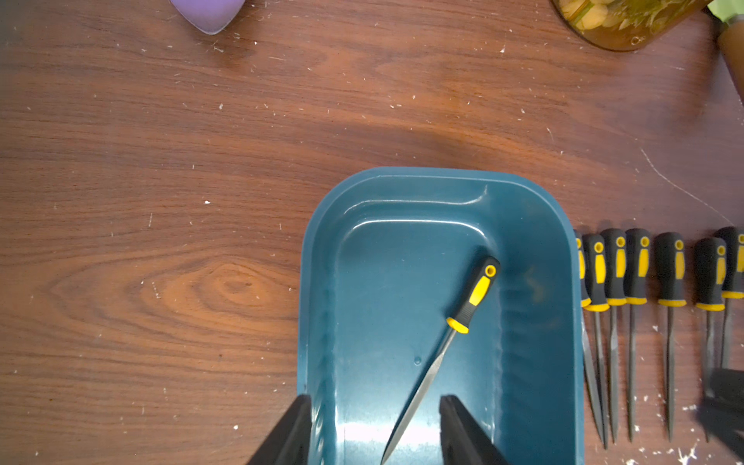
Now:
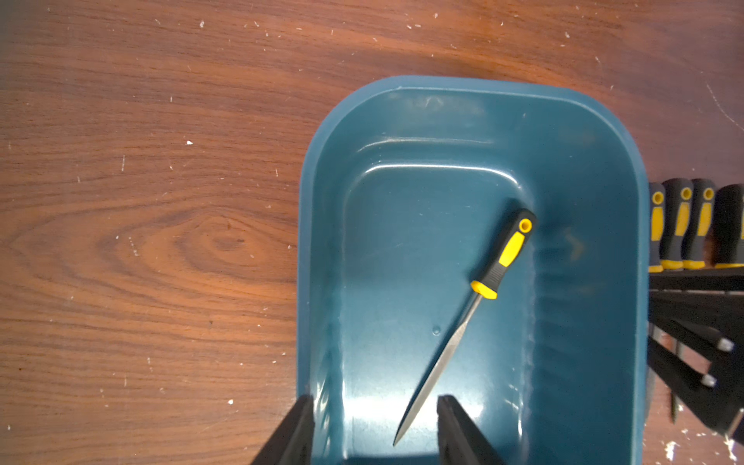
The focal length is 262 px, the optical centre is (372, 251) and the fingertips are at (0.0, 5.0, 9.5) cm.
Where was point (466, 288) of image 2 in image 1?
[443, 323]
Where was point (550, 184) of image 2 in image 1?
[509, 236]
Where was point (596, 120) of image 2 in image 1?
[537, 198]
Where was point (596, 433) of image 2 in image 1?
[550, 450]
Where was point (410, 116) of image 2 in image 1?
[390, 188]
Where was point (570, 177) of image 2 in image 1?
[523, 233]
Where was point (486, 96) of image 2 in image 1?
[452, 180]
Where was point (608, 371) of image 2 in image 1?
[556, 397]
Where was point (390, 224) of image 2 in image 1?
[377, 269]
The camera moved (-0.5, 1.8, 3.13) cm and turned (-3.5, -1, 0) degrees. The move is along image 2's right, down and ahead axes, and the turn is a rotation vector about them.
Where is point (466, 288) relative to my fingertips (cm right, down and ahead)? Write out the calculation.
Same point in image 1: (443, 323)
Lens distortion: small
Without the rotation = (443, 323) rotated by (3.5, 1, 0) degrees = (447, 306)
Parallax in x = 447 − 466 = -19 px
Pixels from centre = 447 − 372 = 75 px
Depth = (focal length × move right − pixels from centre × move ahead) / parallax = (262 × (-0.5) − 75 × 3.13) / (-19) = (-131 − 234.75) / (-19) = -365.75 / (-19) = 19.2 cm
Right of the camera ≈ 7.0 cm
Down from the camera ≈ 2.5 cm
Offset = (right, down, depth) − fingertips = (7.0, 2.5, 19.2) − (0.0, 5.0, 9.5) = (7.0, -2.5, 9.7) cm
If I closed now, would that point be between the fingertips? no
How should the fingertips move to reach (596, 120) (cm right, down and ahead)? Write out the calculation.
Same point in image 1: (537, 198)
Lens distortion: small
Without the rotation = (537, 198) rotated by (3.5, 1, 0) degrees = (546, 180)
Parallax in y = 180 − 120 = 60 px
Pixels from centre = 180 − 251 = -71 px
Depth = (focal length × move down − pixels from centre × move ahead) / parallax = (262 × 1.8 − (-71) × 3.13) / 60 = (471.6 − (-222.23)) / 60 = 693.83 / 60 = 11.6 cm
Right of the camera ≈ 9.9 cm
Down from the camera ≈ -5.5 cm
Offset = (right, down, depth) − fingertips = (9.9, -5.5, 11.6) − (0.0, 5.0, 9.5) = (9.9, -10.5, 2.1) cm
If I closed now, would that point be between the fingertips? no
